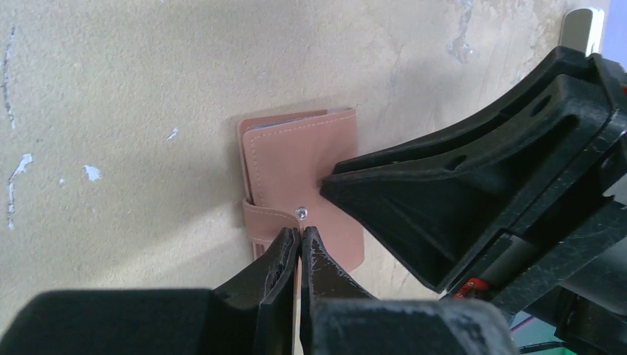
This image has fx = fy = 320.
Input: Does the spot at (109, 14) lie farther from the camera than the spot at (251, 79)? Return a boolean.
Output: False
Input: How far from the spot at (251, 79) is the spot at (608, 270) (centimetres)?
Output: 16.8
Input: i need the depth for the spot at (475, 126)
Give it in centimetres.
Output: 13.5
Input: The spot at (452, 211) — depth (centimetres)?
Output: 13.7
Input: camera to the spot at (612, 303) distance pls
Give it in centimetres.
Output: 11.3
